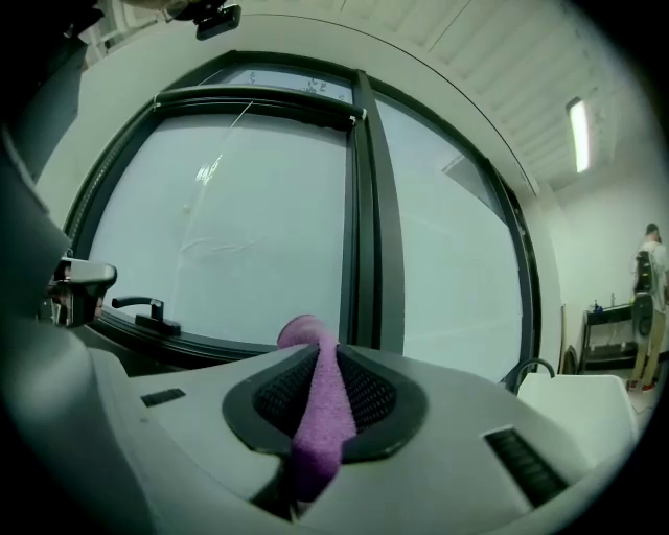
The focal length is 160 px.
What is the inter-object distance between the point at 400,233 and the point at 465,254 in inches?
16.16

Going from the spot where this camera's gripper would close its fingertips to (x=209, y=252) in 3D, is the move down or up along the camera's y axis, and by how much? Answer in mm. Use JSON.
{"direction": "up", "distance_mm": 82}

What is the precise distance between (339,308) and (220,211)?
0.376 meters

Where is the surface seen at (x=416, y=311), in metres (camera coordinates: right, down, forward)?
(0.219, 0.126, 0.390)

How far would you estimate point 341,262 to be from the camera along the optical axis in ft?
1.280

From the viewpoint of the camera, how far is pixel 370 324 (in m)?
0.284

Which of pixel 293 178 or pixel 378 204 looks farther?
pixel 293 178

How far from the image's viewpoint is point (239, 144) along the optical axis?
1.219 ft

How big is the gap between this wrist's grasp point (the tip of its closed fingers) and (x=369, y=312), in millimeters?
201

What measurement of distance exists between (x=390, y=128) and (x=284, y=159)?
20.90 inches

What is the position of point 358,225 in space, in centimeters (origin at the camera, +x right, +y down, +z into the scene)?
(5.0, -8.9, 34.3)

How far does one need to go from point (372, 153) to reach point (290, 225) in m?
0.308

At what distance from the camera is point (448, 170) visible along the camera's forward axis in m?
0.647

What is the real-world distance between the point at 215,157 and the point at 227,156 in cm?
3.6

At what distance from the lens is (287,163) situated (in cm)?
40.4

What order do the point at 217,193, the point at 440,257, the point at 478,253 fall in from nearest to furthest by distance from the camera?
the point at 217,193
the point at 440,257
the point at 478,253

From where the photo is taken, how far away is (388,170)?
38.8 centimetres

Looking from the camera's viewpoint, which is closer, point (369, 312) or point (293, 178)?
point (369, 312)

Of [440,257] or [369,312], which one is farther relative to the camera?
[440,257]

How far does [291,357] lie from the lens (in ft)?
0.278

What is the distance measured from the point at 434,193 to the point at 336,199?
416 millimetres

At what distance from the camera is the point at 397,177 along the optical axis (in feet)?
1.573

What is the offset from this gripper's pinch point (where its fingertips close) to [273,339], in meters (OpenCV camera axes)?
(-0.127, 0.107, 0.204)

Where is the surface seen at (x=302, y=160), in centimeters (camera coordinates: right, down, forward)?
(-9.9, -31.6, 42.0)

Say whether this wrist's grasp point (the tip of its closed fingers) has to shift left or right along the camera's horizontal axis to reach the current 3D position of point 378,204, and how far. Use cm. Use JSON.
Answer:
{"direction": "right", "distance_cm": 10.7}

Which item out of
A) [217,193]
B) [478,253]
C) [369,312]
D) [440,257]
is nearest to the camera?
[369,312]

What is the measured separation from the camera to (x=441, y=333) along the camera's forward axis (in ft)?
1.333
